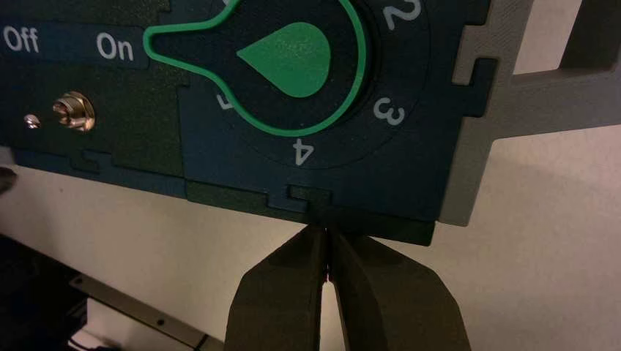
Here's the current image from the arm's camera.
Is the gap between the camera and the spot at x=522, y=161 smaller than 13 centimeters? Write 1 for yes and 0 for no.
0
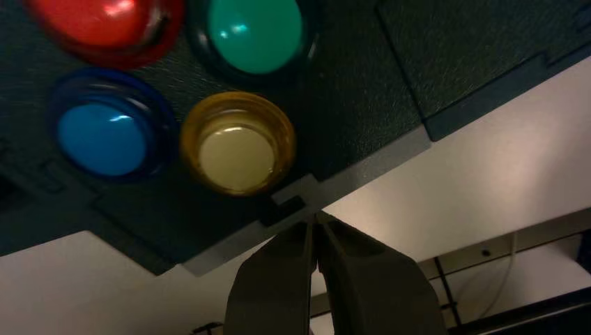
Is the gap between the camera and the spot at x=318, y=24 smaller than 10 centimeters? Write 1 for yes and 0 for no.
1
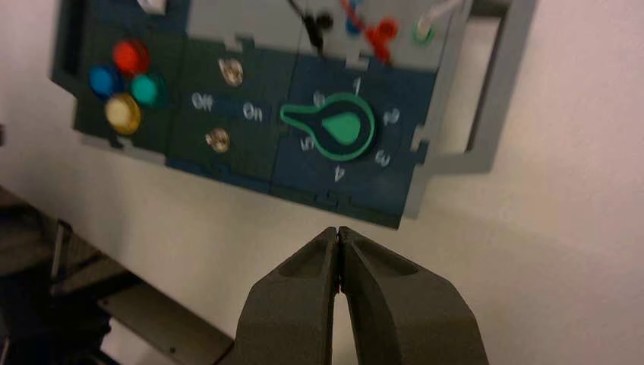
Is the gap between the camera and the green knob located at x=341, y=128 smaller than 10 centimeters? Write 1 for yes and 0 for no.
0
